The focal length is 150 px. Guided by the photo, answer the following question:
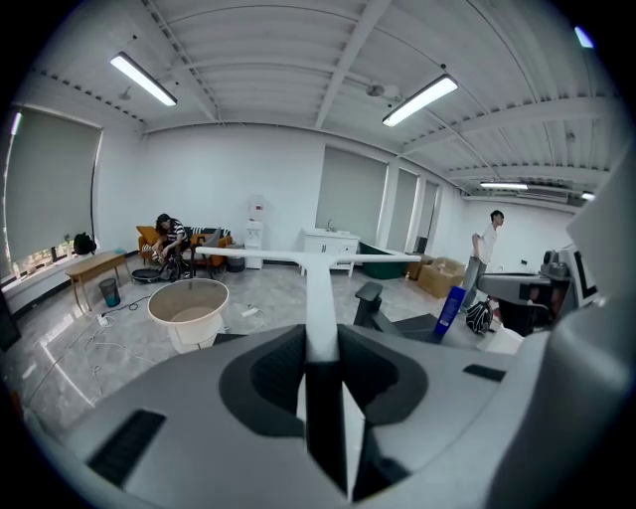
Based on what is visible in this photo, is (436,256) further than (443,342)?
Yes

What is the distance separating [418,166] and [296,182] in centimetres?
299.5

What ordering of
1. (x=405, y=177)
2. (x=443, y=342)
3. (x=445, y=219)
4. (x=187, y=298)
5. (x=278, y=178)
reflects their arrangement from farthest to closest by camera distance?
(x=445, y=219)
(x=405, y=177)
(x=278, y=178)
(x=187, y=298)
(x=443, y=342)

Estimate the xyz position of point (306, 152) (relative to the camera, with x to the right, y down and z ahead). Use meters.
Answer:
(-0.220, -1.869, 2.452)

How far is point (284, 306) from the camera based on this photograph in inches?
65.55

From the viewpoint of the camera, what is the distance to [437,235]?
11.614 ft

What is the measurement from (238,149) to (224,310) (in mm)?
2699

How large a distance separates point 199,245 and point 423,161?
4.429m

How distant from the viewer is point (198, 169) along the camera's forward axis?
6.791 feet

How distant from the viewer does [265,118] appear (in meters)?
1.950

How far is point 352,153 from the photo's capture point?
2.691 meters

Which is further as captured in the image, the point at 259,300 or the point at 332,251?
the point at 332,251

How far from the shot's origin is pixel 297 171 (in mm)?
2518

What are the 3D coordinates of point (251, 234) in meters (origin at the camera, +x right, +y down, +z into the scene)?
(-1.104, -0.327, 2.354)

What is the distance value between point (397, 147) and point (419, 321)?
133.83 inches

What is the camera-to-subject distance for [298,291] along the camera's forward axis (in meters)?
2.022

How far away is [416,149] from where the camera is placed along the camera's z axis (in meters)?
2.175
